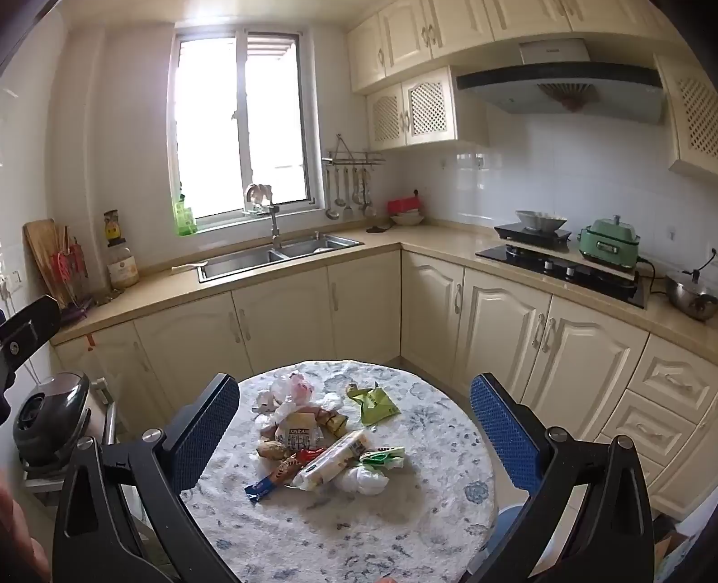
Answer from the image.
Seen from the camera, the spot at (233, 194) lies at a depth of 155.6 cm.
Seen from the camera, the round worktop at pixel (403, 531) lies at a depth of 27.1 cm.
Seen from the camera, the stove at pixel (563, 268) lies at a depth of 89.2 cm.
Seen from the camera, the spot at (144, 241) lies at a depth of 119.3 cm.
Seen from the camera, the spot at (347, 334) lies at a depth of 142.5 cm.
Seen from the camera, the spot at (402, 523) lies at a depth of 28.5 cm.
